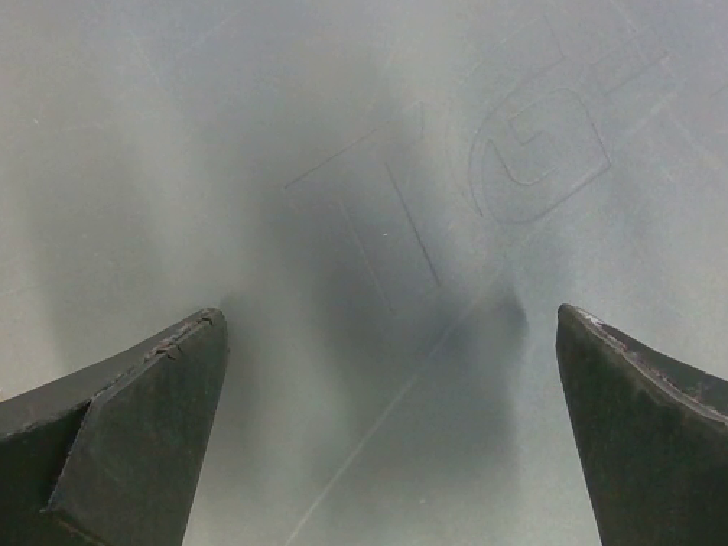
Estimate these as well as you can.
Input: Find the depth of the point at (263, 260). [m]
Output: 0.156 meters
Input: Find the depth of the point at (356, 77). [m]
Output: 0.158 meters
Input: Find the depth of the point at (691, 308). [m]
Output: 0.167 meters
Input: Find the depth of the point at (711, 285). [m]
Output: 0.168 meters
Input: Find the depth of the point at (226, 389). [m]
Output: 0.155 meters
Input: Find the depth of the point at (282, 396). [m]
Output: 0.156 meters
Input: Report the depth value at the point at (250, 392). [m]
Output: 0.156 meters
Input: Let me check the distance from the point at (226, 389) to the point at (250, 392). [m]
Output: 0.007 meters
